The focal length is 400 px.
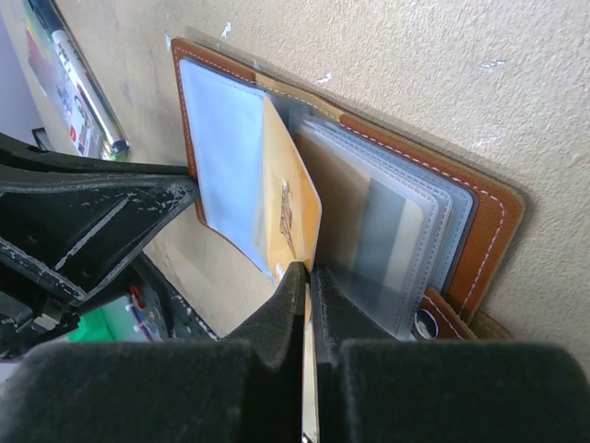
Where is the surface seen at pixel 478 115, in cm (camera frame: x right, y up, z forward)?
(4.5, 2.6, 9.5)

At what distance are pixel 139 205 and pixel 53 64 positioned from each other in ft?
0.648

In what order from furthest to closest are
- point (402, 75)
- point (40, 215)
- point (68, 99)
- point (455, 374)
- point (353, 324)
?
point (68, 99)
point (40, 215)
point (402, 75)
point (353, 324)
point (455, 374)

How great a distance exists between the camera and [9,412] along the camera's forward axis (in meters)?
0.032

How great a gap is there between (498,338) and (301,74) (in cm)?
10.3

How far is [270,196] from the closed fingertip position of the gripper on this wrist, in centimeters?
3.2

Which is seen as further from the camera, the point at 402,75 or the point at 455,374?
the point at 402,75

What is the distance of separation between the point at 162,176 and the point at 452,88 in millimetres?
154

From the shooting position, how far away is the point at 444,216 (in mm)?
103

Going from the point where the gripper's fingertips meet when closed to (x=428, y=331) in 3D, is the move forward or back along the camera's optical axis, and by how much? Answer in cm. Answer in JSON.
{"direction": "back", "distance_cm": 2.9}

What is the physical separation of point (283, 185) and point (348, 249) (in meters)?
0.033

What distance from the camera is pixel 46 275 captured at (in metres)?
0.195

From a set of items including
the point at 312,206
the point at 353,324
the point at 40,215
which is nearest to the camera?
the point at 353,324

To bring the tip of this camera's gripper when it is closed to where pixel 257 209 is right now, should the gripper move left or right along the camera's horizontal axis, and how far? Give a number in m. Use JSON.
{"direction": "left", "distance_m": 0.021}

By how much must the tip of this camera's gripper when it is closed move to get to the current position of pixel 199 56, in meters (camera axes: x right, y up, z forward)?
(-0.045, 0.085, 0.018)

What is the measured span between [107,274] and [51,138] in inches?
17.05

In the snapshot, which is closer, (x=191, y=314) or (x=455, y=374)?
(x=455, y=374)

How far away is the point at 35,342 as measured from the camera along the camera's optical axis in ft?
1.188

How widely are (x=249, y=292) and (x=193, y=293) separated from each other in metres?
0.106

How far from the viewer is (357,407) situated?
3.1 cm

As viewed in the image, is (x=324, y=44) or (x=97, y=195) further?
(x=97, y=195)

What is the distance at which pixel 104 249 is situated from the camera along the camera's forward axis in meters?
0.210

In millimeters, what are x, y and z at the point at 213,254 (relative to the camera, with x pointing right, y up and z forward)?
(-53, -21, 264)

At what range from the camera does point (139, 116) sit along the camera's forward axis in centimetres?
26.5

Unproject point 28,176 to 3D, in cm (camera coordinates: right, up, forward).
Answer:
(-11.8, 2.0, 18.2)

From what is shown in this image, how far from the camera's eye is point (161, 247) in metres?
0.351

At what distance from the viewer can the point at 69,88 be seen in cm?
31.7
